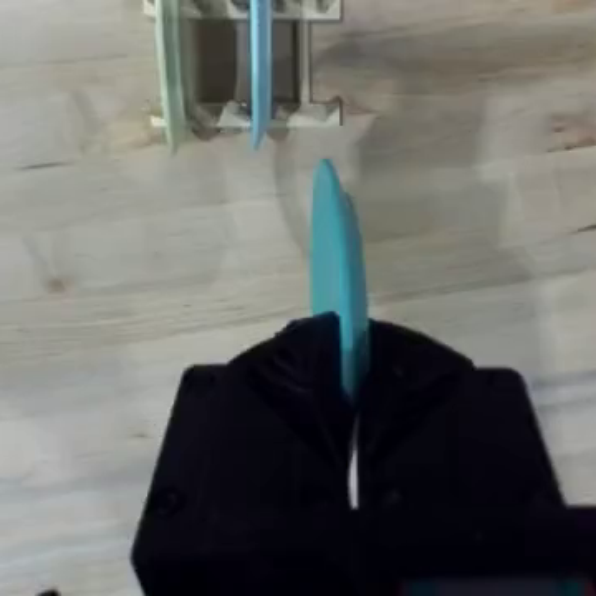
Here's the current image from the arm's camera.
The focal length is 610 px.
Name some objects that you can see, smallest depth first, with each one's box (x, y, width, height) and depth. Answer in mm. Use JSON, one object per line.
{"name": "light green plate", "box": [156, 0, 33, 152], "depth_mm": 297}
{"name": "blue plate", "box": [250, 0, 23, 149], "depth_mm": 300}

